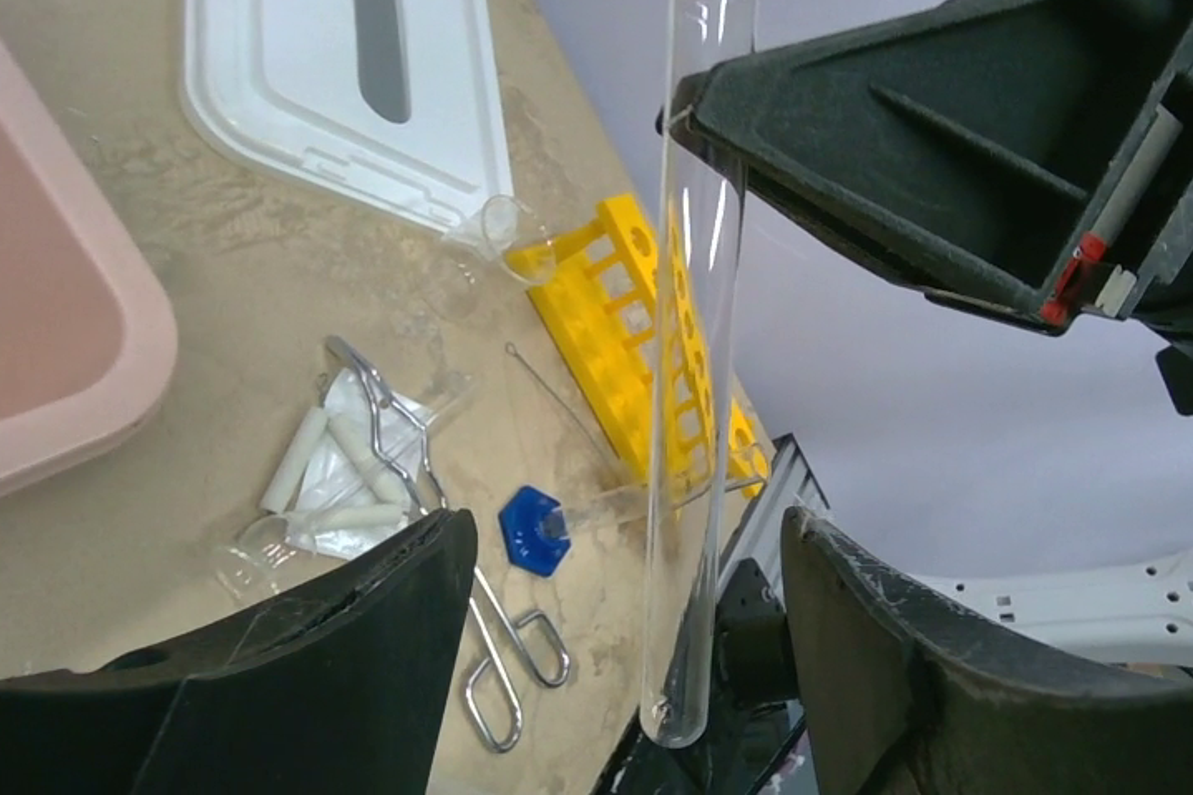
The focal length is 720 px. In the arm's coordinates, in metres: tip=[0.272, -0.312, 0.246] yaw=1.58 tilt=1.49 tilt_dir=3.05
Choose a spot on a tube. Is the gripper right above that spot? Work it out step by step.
Tube: at (694, 198)
Going straight down, the gripper lands at: (170, 690)
Error right in the picture ~ -0.025 m, after correcting for the viewing angle (in raw pixels, the point is right of the landing spot)
Error up in the picture ~ 0.050 m
Picture right, in the arm's axes = (cos(yaw), sin(yaw)) = (cos(1.58), sin(1.58)) = (-0.009, 1.000)
Picture up, in the arm's axes = (-sin(yaw), cos(yaw)) = (-1.000, -0.009)
Move = error right * picture right + error up * picture up = -0.025 * (-0.009, 1.000) + 0.050 * (-1.000, -0.009) = (-0.050, -0.025) m
New position = tip + move = (0.272, -0.312) + (-0.050, -0.025) = (0.222, -0.337) m
Length of the move = sqrt((-0.050)**2 + (-0.025)**2) = 0.056 m
Lined up (within 0.02 m)? 0.056 >= 0.02, so no
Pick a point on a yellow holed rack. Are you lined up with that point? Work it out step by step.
Yellow holed rack: at (596, 304)
Going straight down, the gripper lands at: (170, 690)
Error right in the picture ~ 0.190 m
Error up in the picture ~ 0.320 m
Picture right, in the arm's axes = (cos(yaw), sin(yaw)) = (cos(1.58), sin(1.58)) = (-0.009, 1.000)
Picture up, in the arm's axes = (-sin(yaw), cos(yaw)) = (-1.000, -0.009)
Move = error right * picture right + error up * picture up = 0.190 * (-0.009, 1.000) + 0.320 * (-1.000, -0.009) = (-0.322, 0.187) m
New position = tip + move = (0.272, -0.312) + (-0.322, 0.187) = (-0.050, -0.125) m
Length of the move = sqrt((-0.322)**2 + 0.187**2) = 0.372 m
Lined up (within 0.02 m)? 0.372 >= 0.02, so no
